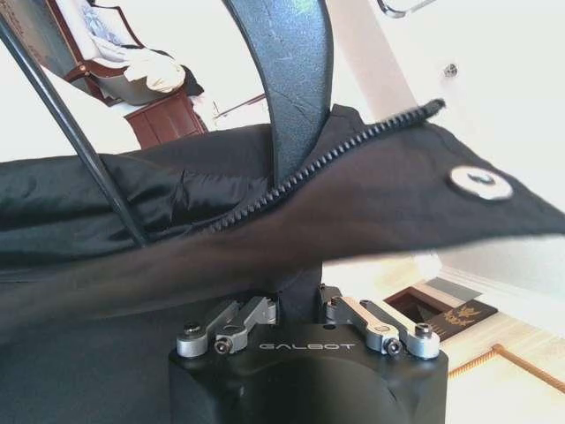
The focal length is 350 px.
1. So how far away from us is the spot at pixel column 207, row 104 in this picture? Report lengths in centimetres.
About 316.4 centimetres
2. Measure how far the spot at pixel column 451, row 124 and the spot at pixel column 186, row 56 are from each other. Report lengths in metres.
About 2.614 metres
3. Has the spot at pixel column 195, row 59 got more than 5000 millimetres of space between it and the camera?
No
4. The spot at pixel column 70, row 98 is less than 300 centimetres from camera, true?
Yes
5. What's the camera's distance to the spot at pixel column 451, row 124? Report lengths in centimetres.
About 257.3 centimetres
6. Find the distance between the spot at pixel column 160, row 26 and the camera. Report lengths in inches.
About 137.9 inches
